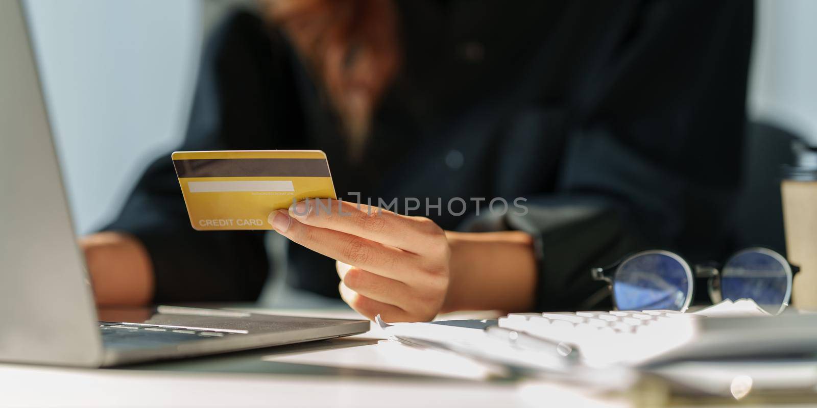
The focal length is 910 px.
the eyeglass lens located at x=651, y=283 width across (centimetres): 5.3
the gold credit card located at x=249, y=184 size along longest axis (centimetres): 8.4
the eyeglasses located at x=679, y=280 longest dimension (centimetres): 13.9
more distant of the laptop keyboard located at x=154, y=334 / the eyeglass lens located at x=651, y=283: eyeglass lens
